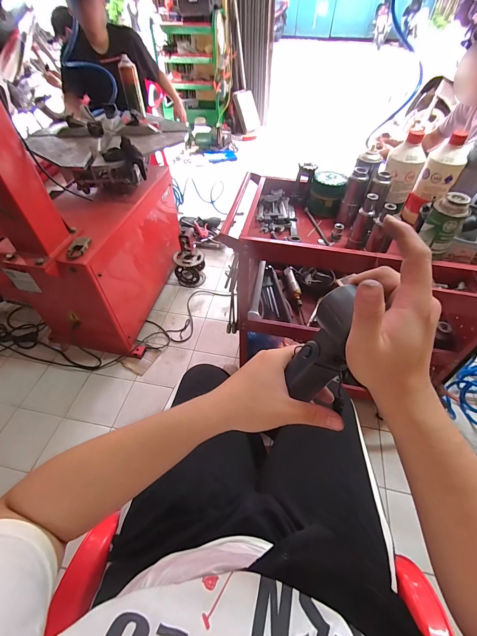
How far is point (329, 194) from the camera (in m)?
0.799
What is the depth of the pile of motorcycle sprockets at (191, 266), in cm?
159.7
